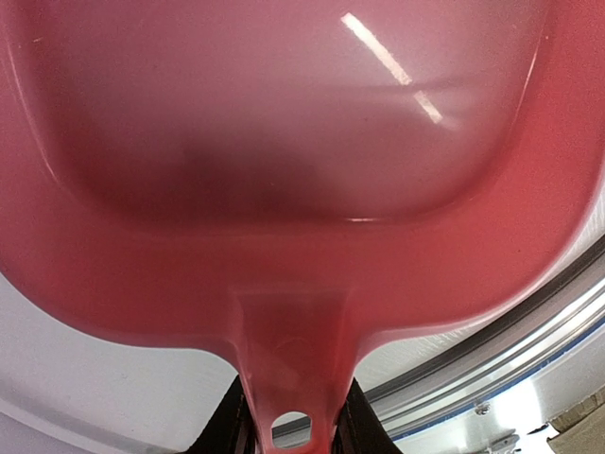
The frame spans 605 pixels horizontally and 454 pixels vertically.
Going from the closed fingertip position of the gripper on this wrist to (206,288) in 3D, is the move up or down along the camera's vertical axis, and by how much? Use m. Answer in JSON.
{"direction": "up", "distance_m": 0.037}

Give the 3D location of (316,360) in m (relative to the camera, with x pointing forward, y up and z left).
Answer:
(0.068, -0.032, -0.005)

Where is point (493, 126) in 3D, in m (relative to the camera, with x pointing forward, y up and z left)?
(0.066, 0.023, -0.049)

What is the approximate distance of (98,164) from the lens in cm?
6.6

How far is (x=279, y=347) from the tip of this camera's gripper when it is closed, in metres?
0.036

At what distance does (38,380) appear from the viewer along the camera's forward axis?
0.155m

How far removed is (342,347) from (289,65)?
0.198ft

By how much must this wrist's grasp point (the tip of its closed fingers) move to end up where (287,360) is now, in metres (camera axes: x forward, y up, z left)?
(-0.025, 0.022, 0.001)

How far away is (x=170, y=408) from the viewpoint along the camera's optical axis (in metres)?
0.165

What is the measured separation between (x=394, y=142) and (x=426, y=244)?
0.087ft

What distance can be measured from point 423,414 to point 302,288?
0.548 ft

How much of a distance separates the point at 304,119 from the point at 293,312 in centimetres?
4.1

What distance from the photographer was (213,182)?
72 millimetres

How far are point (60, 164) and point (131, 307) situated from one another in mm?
39

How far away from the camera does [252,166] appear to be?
70 millimetres

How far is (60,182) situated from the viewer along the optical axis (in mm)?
65

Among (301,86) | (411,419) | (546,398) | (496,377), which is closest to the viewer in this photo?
(301,86)

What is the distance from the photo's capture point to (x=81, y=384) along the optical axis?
0.150 metres

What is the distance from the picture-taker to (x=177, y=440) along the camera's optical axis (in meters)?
0.218

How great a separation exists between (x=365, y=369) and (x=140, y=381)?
0.116m

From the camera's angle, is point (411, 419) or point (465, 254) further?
point (411, 419)

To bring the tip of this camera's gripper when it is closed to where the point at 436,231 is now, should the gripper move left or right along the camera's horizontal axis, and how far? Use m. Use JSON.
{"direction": "right", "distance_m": 0.037}

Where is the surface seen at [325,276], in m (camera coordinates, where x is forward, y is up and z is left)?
(0.073, -0.013, -0.007)

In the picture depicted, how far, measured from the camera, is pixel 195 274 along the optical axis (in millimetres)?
73

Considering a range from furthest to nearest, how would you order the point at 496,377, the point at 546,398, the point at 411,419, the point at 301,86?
the point at 546,398
the point at 411,419
the point at 496,377
the point at 301,86

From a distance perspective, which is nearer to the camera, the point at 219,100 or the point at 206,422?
the point at 219,100
